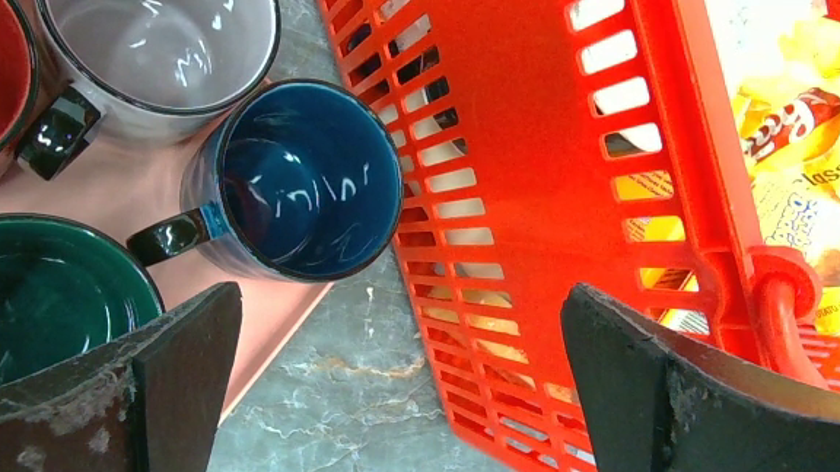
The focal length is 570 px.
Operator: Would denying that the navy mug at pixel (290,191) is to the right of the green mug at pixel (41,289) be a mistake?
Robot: yes
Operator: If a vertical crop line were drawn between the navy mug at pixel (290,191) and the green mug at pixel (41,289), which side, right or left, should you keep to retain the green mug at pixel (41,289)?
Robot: left
